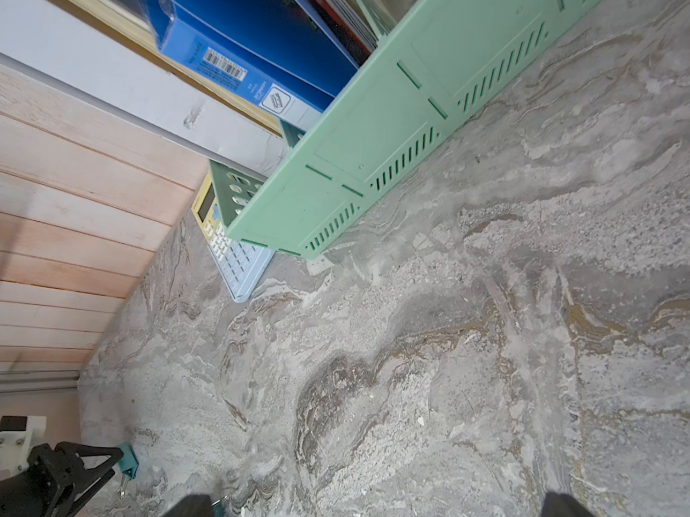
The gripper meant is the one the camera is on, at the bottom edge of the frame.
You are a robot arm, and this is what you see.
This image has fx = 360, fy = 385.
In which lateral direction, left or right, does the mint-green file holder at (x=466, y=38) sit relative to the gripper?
Right.
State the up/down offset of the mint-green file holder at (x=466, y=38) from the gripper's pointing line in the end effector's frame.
12.3 cm up.
